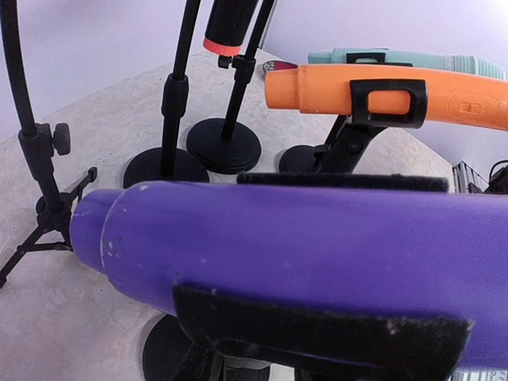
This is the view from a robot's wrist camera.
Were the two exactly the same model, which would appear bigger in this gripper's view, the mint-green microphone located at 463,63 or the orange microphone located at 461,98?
The orange microphone.
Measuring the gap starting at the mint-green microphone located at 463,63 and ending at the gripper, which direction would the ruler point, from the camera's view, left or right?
Left.
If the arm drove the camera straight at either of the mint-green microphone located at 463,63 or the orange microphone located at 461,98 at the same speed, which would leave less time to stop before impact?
The orange microphone.
